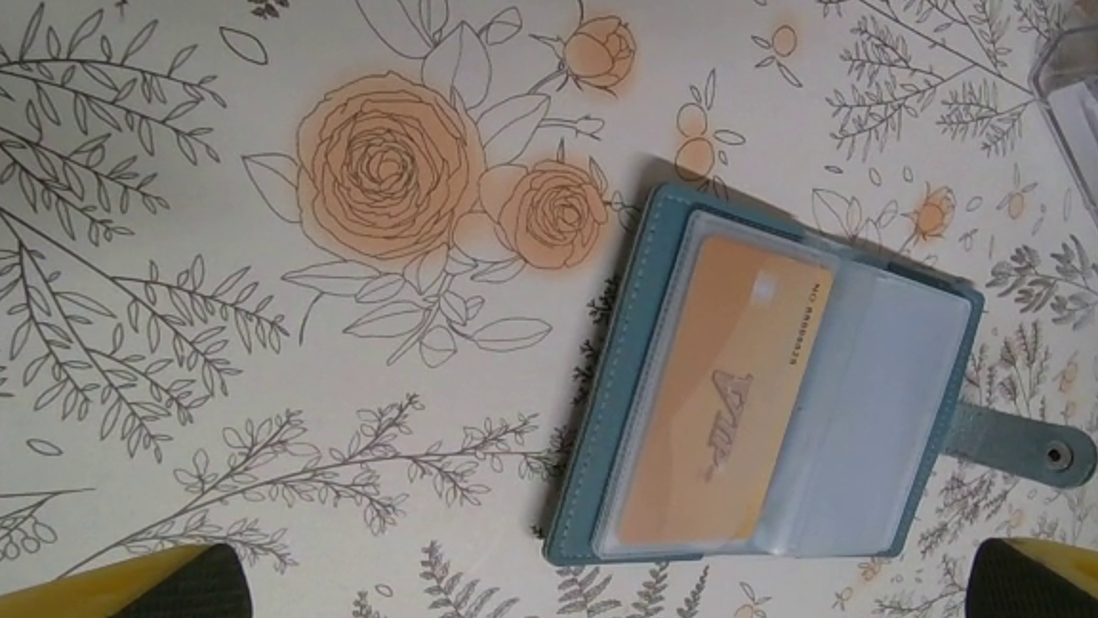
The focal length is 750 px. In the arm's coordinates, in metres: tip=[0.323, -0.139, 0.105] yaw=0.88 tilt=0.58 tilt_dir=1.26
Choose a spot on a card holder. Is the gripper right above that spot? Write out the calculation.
Card holder: pixel (624, 363)
Spot straight below the gripper: (396, 374)
Gap right in the image ≈ 0.055 m
Gap up in the image ≈ -0.005 m
Image right, in the arm's axes = (cos(yaw), sin(yaw)) = (cos(0.88), sin(0.88)) = (0.637, 0.771)
Image up, in the arm's axes = (-sin(yaw), cos(yaw)) = (-0.771, 0.637)
Move = gap right × image right + gap up × image up = 0.055 × (0.637, 0.771) + (-0.005) × (-0.771, 0.637) = (0.039, 0.039) m
Goal = tip + move = (0.323, -0.139) + (0.039, 0.039) = (0.362, -0.100) m
Distance to move = √(0.039² + 0.039²) = 0.055 m
Lined up (within 0.02 m)? 0.055 ≥ 0.02, so no
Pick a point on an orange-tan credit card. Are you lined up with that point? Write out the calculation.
Orange-tan credit card: pixel (723, 399)
Spot straight below the gripper: (396, 374)
Gap right in the image ≈ 0.086 m
Gap up in the image ≈ -0.021 m
Image right, in the arm's axes = (cos(yaw), sin(yaw)) = (cos(0.88), sin(0.88)) = (0.637, 0.771)
Image up, in the arm's axes = (-sin(yaw), cos(yaw)) = (-0.771, 0.637)
Move = gap right × image right + gap up × image up = 0.086 × (0.637, 0.771) + (-0.021) × (-0.771, 0.637) = (0.071, 0.053) m
Goal = tip + move = (0.323, -0.139) + (0.071, 0.053) = (0.394, -0.086) m
Distance to move = √(0.071² + 0.053²) = 0.089 m
Lined up (within 0.02 m)? 0.089 ≥ 0.02, so no
